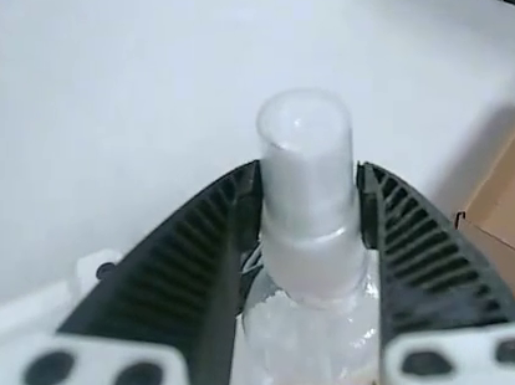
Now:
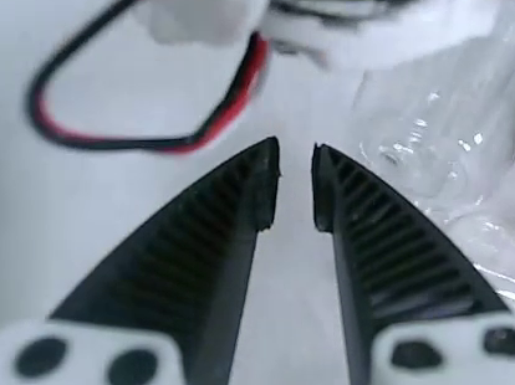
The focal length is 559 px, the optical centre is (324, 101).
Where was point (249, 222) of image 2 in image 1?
on the gripper
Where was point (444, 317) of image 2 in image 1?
on the gripper
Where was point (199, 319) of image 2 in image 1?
on the gripper
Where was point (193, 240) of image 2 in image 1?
on the gripper
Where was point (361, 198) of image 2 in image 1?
on the gripper
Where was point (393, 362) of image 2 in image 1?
on the gripper
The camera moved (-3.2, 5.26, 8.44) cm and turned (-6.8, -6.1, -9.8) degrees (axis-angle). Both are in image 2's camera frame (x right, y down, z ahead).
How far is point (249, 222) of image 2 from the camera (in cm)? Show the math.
In image 1: it moves with the camera, so can't triangulate
Estimated depth ≈ 11.5 cm
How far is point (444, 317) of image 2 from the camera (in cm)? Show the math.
In image 1: it moves with the camera, so can't triangulate
Estimated depth ≈ 8.4 cm
